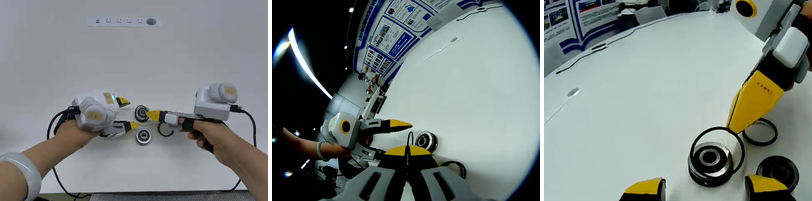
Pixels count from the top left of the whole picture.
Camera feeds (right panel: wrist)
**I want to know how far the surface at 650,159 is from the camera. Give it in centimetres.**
17.3 centimetres

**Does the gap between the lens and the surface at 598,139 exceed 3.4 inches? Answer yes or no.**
yes

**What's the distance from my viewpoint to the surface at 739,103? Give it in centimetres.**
11.0 centimetres

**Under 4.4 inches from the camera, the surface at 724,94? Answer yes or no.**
no

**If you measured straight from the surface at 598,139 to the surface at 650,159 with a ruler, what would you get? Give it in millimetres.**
97 millimetres

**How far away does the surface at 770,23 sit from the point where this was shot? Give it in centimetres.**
14.0 centimetres

